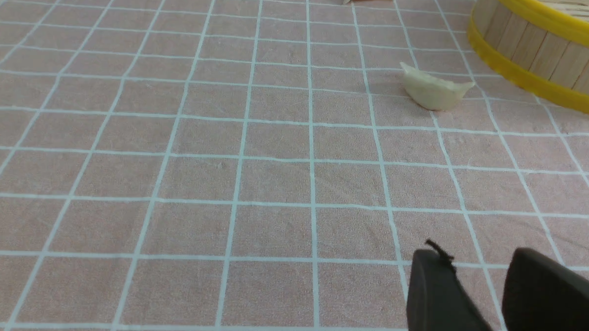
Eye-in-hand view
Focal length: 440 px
What's the distance from my viewpoint to the surface at x=331, y=108? Report lengths in mm. Answer in JSON. -> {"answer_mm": 348}
Less than 600mm between the lens and the surface at x=588, y=199? Answer in JSON. -> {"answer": true}
What's the 3D distance the surface at x=428, y=60 to the surface at x=194, y=72? Report lengths in mm. Answer in JSON. -> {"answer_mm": 210}
